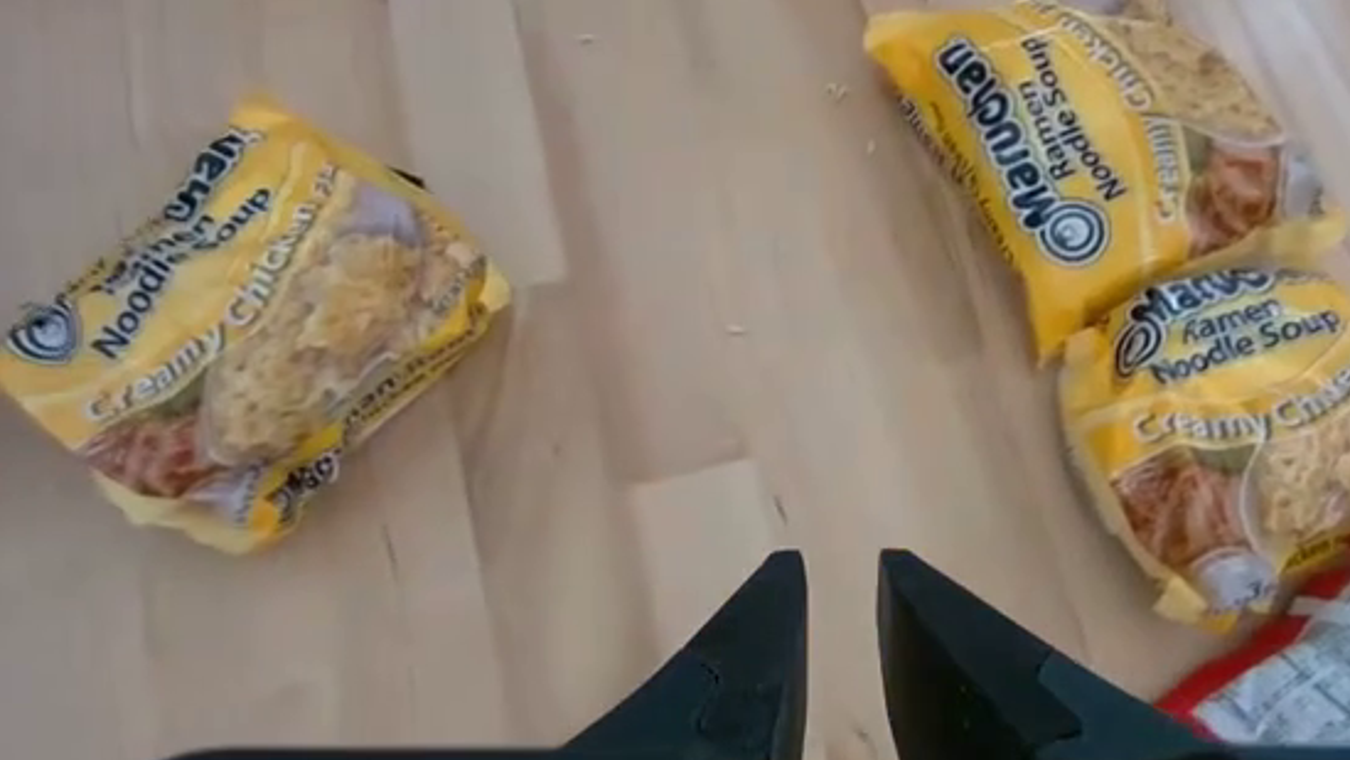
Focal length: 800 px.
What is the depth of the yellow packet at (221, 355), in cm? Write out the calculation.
Real span ~ 12.3 cm
Edge pixels: (96, 479), (406, 173)
Span in pixels = sqrt((406 - 96)**2 + (479 - 173)**2) = 436 px
Depth = focal length * real span / span in pixels = 800 * 12.3 / 436 = 22.6 cm
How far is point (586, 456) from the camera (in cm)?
26.5
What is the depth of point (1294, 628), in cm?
25.3
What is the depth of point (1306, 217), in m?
0.277
